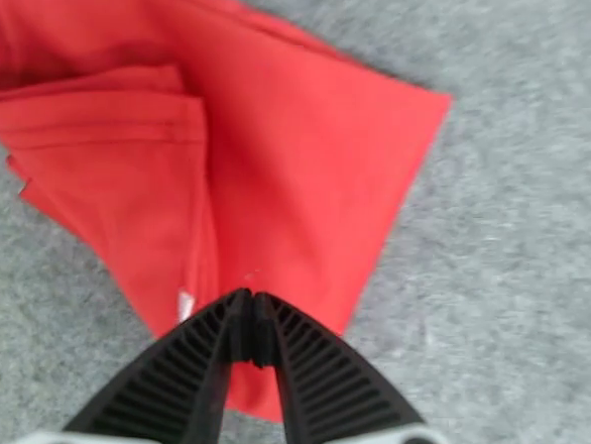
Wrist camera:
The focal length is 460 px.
The z-distance from the camera to the red shirt located at column 284, row 172 is one hundred ninety-two millimetres.
The distance between the lens and point column 29, row 256 is two hundred twenty-nine millimetres.
Point column 474, row 407 appears at a camera distance of two hundred five millimetres.
